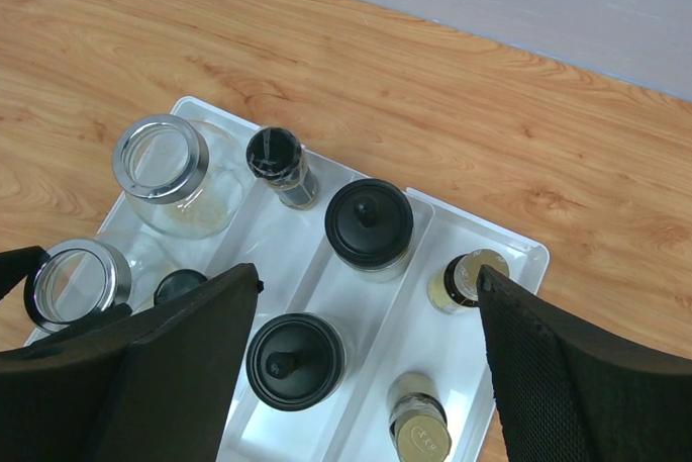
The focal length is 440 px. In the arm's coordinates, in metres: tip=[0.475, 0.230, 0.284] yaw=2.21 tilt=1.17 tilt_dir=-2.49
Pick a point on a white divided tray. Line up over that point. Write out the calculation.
White divided tray: at (406, 338)
Where the gripper would land: (381, 322)
Gap right in the image: about 0.020 m
Gap up in the image: about -0.013 m
Image right, in the arm's axes = (cos(yaw), sin(yaw)) = (cos(2.21), sin(2.21)) = (-0.597, 0.803)
Image up, in the arm's axes = (-sin(yaw), cos(yaw)) = (-0.803, -0.597)
Move = gap right * image right + gap up * image up = 0.020 * (-0.597, 0.803) + (-0.013) * (-0.803, -0.597) = (-0.002, 0.024) m
New position = tip + move = (0.475, 0.230) + (-0.002, 0.024) = (0.473, 0.254) m
Distance to move = sqrt((-0.002)^2 + 0.024^2) = 0.024 m
Lined up already (within 0.02 m)? 0.024 >= 0.02, so no
